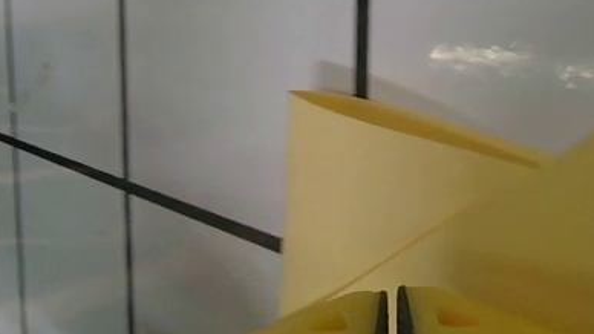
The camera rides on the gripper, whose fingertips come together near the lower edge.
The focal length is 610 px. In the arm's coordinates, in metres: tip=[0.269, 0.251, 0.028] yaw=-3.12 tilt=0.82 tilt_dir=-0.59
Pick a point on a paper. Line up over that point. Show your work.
Paper: at (383, 173)
Spot straight below the gripper: (451, 293)
Error right in the picture ~ -0.016 m
Error up in the picture ~ 0.019 m
Picture right, in the arm's axes = (cos(yaw), sin(yaw)) = (cos(-3.12), sin(-3.12)) = (-1.000, -0.022)
Picture up, in the arm's axes = (-sin(yaw), cos(yaw)) = (0.022, -1.000)
Move = error right * picture right + error up * picture up = -0.016 * (-1.000, -0.022) + 0.019 * (0.022, -1.000) = (0.016, -0.019) m
New position = tip + move = (0.269, 0.251) + (0.016, -0.019) = (0.285, 0.232) m
Distance to move = sqrt(0.016**2 + (-0.019)**2) = 0.025 m
Lined up before moving (within 0.02 m)? 0.025 >= 0.02, so no
